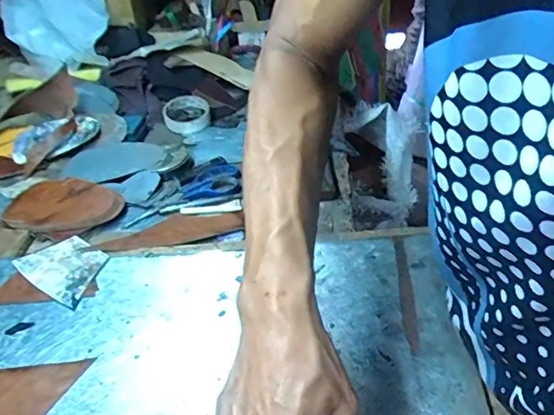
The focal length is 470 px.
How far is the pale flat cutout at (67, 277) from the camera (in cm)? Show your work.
Edges: (13, 260), (77, 305)
Physical size ≈ 9.1 cm
Size in the image = sqrt((77 - 13)^2 + (305 - 260)^2) = 78 px
Depth = focal length * physical size / size in the image = 470 * 9.1 / 78 = 54.8 cm
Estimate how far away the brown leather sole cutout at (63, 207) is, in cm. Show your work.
Edges: (6, 208), (123, 208)
Physical size ≈ 16.5 cm
Size in the image = 123 - 6 = 117 px
Depth = focal length * physical size / size in the image = 470 * 16.5 / 117 = 66.3 cm
